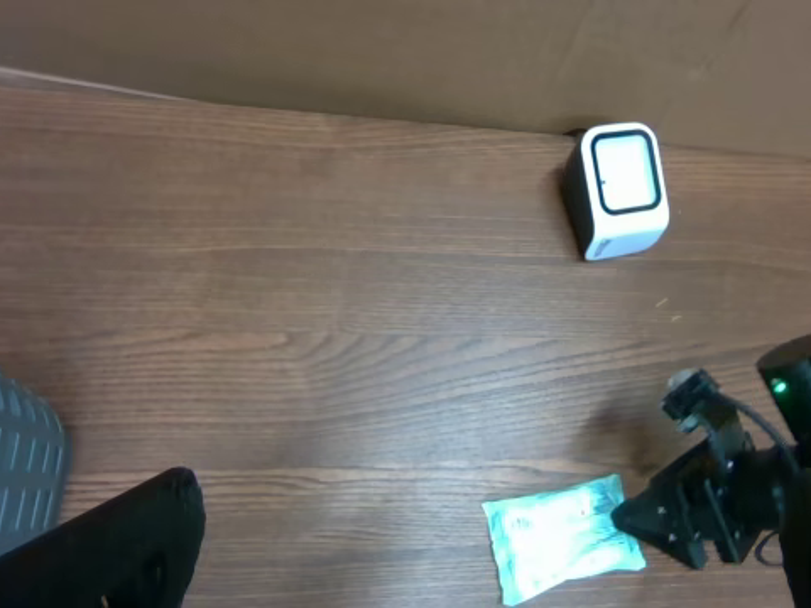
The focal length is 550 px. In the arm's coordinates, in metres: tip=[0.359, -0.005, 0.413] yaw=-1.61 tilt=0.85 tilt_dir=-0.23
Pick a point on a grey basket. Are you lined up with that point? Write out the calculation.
Grey basket: at (5, 446)
Going straight down, the gripper lands at: (376, 513)
Gap right in the image ≈ -0.240 m
Gap up in the image ≈ 0.035 m
Image right, in the arm's axes = (cos(yaw), sin(yaw)) = (cos(-1.61), sin(-1.61)) = (-0.039, -0.999)
Image up, in the arm's axes = (-sin(yaw), cos(yaw)) = (0.999, -0.039)
Move = gap right × image right + gap up × image up = -0.240 × (-0.039, -0.999) + 0.035 × (0.999, -0.039) = (0.044, 0.238) m
Goal = tip + move = (0.359, -0.005) + (0.044, 0.238) = (0.403, 0.233) m
Distance to move = √(0.044² + 0.238²) = 0.242 m
Lined up (within 0.02 m)? 0.242 ≥ 0.02, so no
